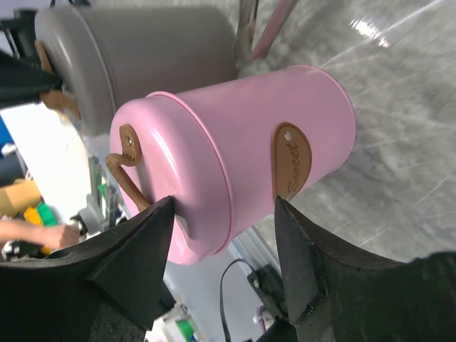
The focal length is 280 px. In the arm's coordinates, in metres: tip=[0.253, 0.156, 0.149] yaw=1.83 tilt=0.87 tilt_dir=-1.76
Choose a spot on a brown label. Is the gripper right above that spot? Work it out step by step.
Brown label: at (293, 160)
Going straight down, the gripper lands at: (223, 204)
Error right in the image ≈ 0.011 m
Error up in the image ≈ 0.015 m
Image right, in the arm's axes = (cos(yaw), sin(yaw)) = (cos(1.83), sin(1.83)) = (-0.256, 0.967)
Image up, in the arm's axes = (-sin(yaw), cos(yaw)) = (-0.967, -0.256)
Move = error right × image right + error up × image up = 0.011 × (-0.256, 0.967) + 0.015 × (-0.967, -0.256) = (-0.017, 0.007) m
Goal = tip + move = (0.253, 0.156) + (-0.017, 0.007) = (0.236, 0.163) m
Length of the move = √((-0.017)² + 0.007²) = 0.018 m
Lined up (within 0.02 m)? 0.018 < 0.02, so yes
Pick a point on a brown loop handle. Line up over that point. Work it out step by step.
Brown loop handle: at (123, 177)
Going straight down, the gripper lands at: (223, 204)
Error right in the image ≈ -0.040 m
Error up in the image ≈ 0.013 m
Image right, in the arm's axes = (cos(yaw), sin(yaw)) = (cos(1.83), sin(1.83)) = (-0.256, 0.967)
Image up, in the arm's axes = (-sin(yaw), cos(yaw)) = (-0.967, -0.256)
Move = error right × image right + error up × image up = -0.040 × (-0.256, 0.967) + 0.013 × (-0.967, -0.256) = (-0.002, -0.042) m
Goal = tip + move = (0.253, 0.156) + (-0.002, -0.042) = (0.251, 0.114) m
Length of the move = √((-0.002)² + (-0.042)²) = 0.042 m
Already lined up (within 0.02 m)? 0.042 ≥ 0.02, so no
